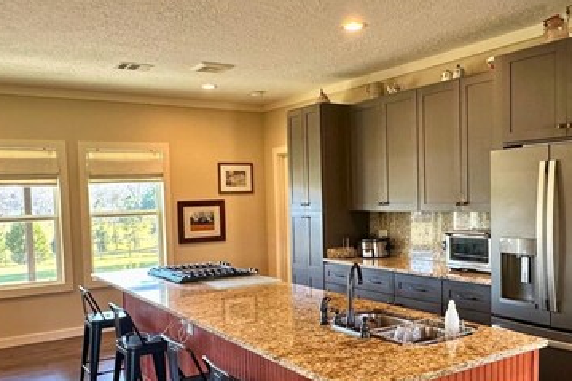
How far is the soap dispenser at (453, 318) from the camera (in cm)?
229.7
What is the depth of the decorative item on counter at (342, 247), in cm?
548.4
